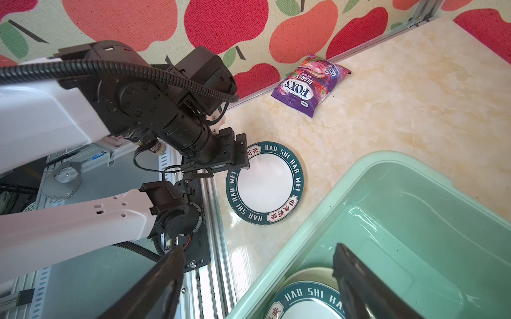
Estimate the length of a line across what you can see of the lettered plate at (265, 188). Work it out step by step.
True size: about 18.4 cm
Opposite edges: (240, 217), (291, 151)
Size in pixels = sqrt((291 - 240)^2 + (217 - 151)^2) = 83 px
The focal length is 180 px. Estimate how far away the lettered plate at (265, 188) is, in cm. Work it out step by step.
Depth = focal length * true size / size in pixels = 180 * 18.4 / 83 = 39.9 cm
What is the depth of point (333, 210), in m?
0.196
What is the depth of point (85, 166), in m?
0.596
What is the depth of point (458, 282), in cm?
27.5
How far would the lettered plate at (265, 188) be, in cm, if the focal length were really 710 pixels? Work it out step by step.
Depth = focal length * true size / size in pixels = 710 * 18.4 / 83 = 157.4 cm
